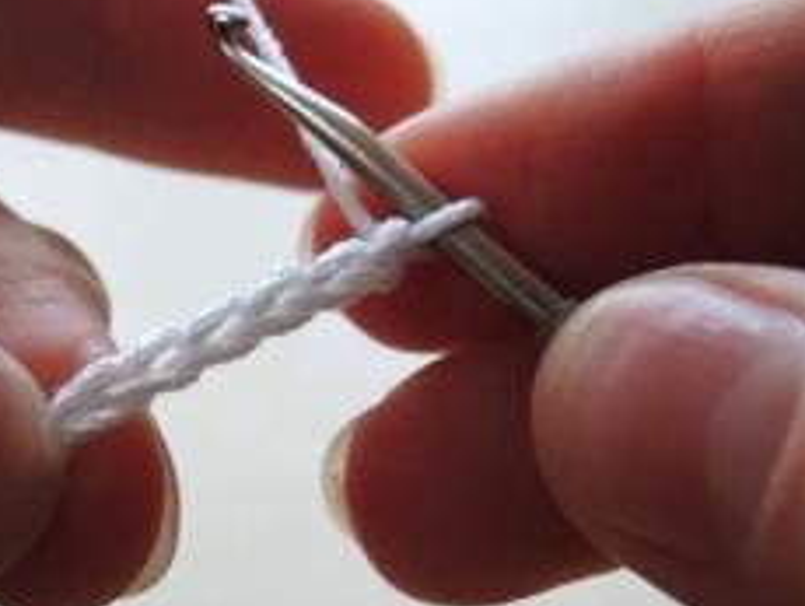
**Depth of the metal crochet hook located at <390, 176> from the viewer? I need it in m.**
It's about 0.174m away.

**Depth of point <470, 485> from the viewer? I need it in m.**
It's about 0.183m away.

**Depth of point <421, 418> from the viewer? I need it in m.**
It's about 0.184m away.

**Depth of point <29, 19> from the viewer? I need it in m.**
It's about 0.203m away.

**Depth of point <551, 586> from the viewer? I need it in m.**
It's about 0.189m away.

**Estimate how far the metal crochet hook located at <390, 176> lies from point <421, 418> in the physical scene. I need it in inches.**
About 0.7in.

